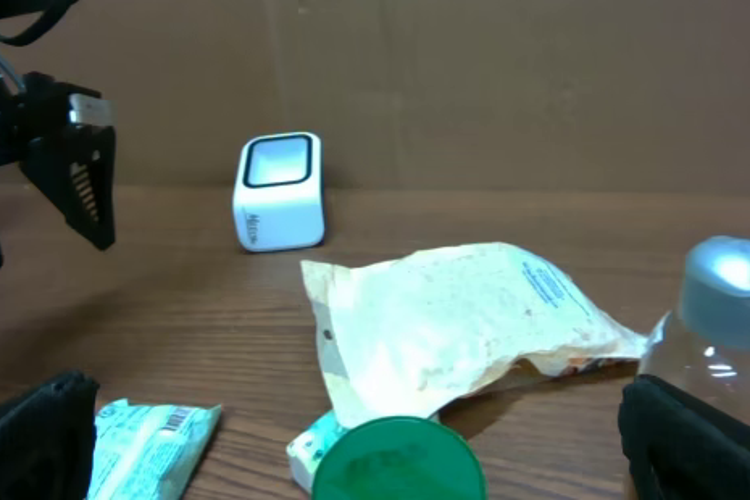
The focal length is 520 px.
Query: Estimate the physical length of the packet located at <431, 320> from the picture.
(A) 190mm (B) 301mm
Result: A
